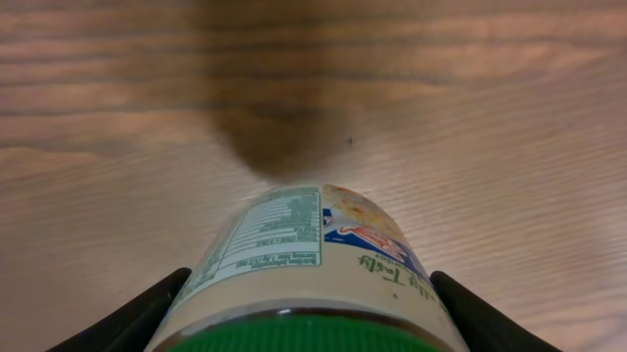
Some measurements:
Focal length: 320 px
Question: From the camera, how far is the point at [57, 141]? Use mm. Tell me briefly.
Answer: Along the camera's viewing axis, the point at [57, 141] is 154 millimetres out.

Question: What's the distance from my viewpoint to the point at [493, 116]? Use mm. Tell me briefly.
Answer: The point at [493, 116] appears at a camera distance of 176 millimetres.

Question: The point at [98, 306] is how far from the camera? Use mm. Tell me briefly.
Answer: The camera sees the point at [98, 306] at a depth of 176 millimetres.

